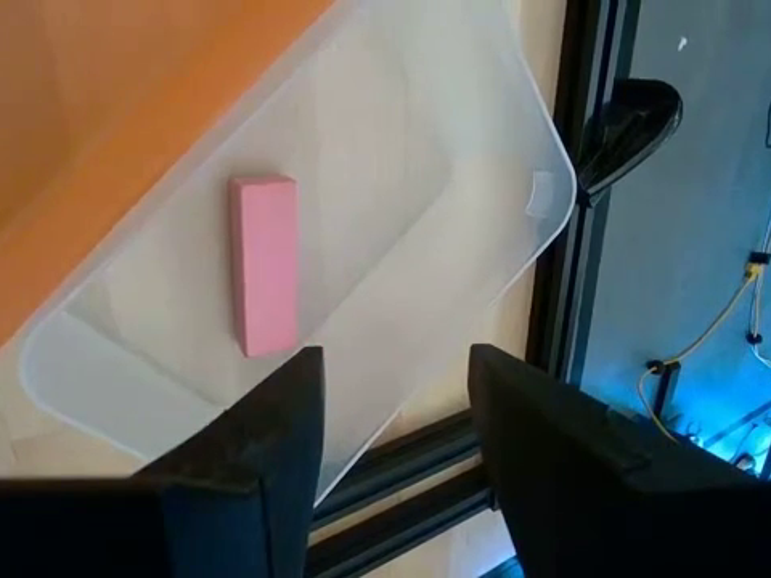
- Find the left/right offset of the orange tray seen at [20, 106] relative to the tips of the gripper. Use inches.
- 4.6 in to the left
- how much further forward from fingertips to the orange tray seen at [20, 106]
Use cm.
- 8.4 cm
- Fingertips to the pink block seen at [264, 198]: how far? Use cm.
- 11.9 cm
